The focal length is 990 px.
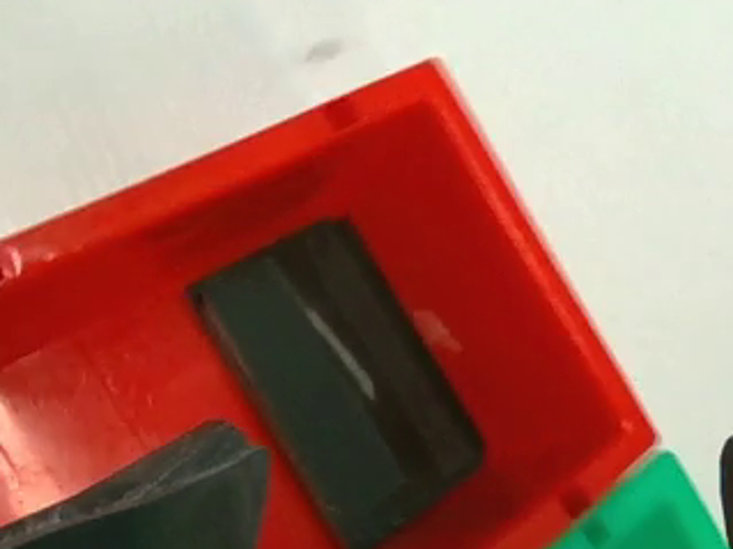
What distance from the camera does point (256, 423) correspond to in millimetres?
287

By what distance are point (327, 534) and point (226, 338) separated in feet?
0.206

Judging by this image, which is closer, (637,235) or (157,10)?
(157,10)

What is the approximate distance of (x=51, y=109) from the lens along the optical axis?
0.296m

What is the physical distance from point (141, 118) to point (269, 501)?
0.118 m

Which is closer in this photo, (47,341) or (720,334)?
(47,341)

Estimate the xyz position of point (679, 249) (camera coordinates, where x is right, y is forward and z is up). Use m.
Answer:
(0.123, 0.376, 0.010)

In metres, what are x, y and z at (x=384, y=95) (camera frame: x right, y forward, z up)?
(0.006, 0.247, 0.044)

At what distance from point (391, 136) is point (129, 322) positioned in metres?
0.089

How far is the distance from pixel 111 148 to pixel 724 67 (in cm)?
26.0

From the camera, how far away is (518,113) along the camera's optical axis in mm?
363

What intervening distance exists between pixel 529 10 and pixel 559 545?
0.729ft

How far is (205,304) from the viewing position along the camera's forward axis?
0.940ft

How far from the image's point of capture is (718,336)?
1.220ft

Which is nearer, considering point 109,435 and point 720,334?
point 109,435

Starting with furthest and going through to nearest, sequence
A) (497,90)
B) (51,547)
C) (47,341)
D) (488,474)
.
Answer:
(497,90), (488,474), (47,341), (51,547)

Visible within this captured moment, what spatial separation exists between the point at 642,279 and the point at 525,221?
13.0 centimetres

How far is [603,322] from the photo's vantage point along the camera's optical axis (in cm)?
35.2

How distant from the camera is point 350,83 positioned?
13.27 inches

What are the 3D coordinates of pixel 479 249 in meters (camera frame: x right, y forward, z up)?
(0.030, 0.262, 0.007)

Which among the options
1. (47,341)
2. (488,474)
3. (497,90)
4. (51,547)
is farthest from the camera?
(497,90)

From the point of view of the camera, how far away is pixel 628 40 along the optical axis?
39.6 cm

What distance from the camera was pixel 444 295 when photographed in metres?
0.281
